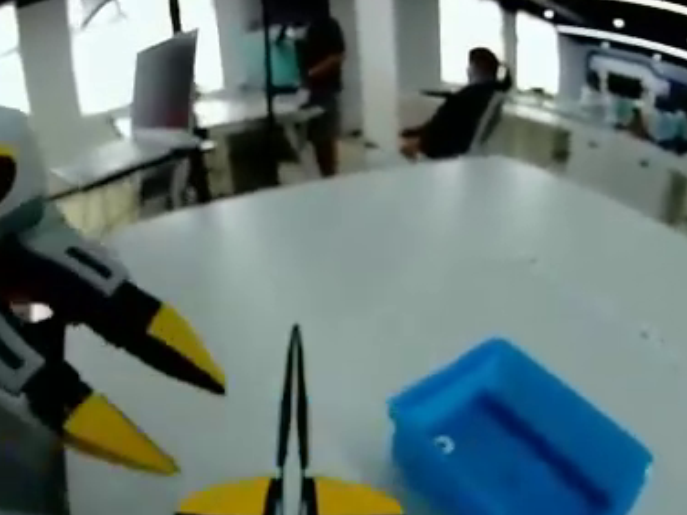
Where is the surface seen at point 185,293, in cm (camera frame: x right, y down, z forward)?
(-19.2, 4.3, 44.3)

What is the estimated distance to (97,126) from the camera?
3069 mm

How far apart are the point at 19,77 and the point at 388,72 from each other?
141.08 inches

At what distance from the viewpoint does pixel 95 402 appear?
121 mm

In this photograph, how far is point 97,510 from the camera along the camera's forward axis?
18.8cm

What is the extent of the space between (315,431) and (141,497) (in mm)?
142

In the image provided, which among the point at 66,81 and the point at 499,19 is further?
the point at 499,19

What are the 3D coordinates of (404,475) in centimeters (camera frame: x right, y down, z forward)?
(4.8, 15.2, 24.0)

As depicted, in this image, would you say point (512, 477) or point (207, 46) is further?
point (207, 46)

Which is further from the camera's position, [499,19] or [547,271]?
[499,19]

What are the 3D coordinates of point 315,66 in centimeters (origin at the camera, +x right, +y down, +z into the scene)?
(-13.7, -115.6, 213.3)

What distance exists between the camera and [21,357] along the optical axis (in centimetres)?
11.0

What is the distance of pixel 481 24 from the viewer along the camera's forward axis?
164.04 inches

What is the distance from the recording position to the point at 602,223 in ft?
2.221

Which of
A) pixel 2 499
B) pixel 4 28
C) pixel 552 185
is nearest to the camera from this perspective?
pixel 2 499

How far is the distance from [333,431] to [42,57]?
408.3cm

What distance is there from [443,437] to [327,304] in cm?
20.4

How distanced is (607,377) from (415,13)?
3848mm

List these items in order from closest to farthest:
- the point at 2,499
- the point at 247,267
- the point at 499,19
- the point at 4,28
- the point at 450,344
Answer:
the point at 2,499 < the point at 450,344 < the point at 247,267 < the point at 4,28 < the point at 499,19

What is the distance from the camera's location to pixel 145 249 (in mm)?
555

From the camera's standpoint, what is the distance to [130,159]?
26.09 inches

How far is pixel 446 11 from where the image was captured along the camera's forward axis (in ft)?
12.610

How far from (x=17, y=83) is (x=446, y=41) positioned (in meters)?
4.618
